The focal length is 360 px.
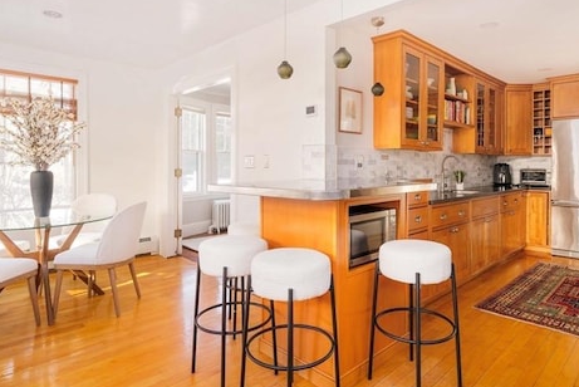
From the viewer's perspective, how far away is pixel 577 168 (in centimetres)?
434

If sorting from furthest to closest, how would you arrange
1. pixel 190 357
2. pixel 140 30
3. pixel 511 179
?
pixel 511 179, pixel 140 30, pixel 190 357

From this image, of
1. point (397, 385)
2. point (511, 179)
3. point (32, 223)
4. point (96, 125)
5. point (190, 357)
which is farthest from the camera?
point (511, 179)

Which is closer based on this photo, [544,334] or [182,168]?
[544,334]

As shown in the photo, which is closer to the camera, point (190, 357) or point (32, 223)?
point (190, 357)

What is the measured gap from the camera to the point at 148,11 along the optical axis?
304cm

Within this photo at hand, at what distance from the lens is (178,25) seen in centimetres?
335

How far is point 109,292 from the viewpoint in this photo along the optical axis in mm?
3647

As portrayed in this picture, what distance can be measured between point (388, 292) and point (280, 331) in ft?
2.32

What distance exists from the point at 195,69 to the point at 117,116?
125 centimetres

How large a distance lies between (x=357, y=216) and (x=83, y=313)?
249 centimetres

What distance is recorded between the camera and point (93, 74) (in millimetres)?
4514

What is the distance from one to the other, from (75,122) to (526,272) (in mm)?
5451

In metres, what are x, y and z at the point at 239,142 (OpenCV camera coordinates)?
(-0.49, -0.52, 3.67)

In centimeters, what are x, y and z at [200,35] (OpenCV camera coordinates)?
(-88, -158, 360)

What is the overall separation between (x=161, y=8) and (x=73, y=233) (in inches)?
83.3

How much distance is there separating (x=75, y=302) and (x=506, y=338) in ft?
11.5

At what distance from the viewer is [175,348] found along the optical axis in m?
2.52

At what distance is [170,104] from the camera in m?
4.75

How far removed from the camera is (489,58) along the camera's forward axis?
3.80m

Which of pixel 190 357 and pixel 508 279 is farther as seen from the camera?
pixel 508 279

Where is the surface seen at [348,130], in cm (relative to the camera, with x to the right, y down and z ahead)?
(51, -54, 301)

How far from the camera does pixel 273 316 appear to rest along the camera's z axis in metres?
2.12
